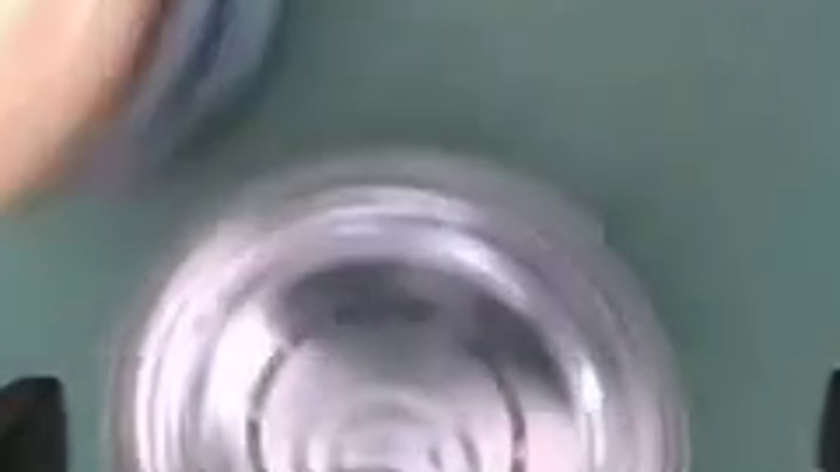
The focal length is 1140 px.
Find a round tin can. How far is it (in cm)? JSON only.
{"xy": [393, 459], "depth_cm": 17.6}
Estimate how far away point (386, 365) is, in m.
0.17
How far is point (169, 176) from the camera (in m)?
0.21
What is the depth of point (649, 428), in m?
0.16
